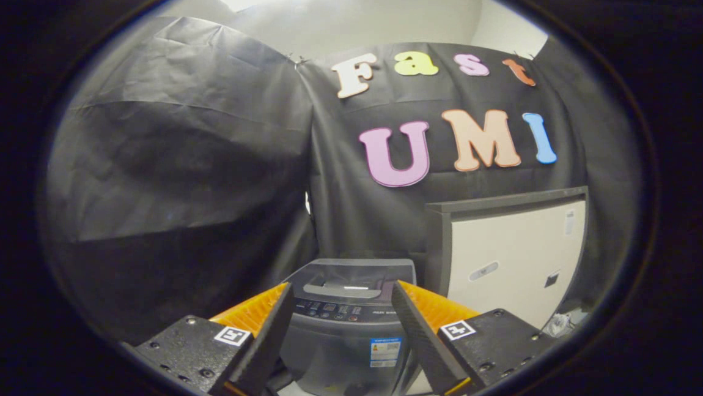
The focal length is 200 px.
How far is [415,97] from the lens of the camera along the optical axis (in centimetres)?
67.7

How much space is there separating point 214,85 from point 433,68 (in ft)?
2.79

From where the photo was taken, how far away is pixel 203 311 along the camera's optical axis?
1.166 ft

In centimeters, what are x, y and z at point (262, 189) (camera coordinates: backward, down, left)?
(-61.3, -3.4, 29.1)

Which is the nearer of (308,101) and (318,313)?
(318,313)

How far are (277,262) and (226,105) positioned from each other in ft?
2.08

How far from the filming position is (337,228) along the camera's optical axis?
80.8 centimetres

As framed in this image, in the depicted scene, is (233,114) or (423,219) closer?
(233,114)

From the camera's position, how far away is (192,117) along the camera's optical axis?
0.37 metres

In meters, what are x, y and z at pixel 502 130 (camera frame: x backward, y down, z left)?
(-0.550, -0.292, -0.564)

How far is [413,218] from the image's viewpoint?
0.72 metres

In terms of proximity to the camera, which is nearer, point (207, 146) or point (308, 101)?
point (207, 146)

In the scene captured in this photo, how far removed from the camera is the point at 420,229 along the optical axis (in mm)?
709

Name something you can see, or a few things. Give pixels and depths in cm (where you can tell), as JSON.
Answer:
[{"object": "white cabinet", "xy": [511, 257]}, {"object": "grey top-loading washing machine", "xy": [349, 336], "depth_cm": 30.8}]

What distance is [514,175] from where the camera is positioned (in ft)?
1.81

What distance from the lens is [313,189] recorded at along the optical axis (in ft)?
2.72

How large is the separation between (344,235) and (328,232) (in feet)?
0.22

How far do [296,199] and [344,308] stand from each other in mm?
535
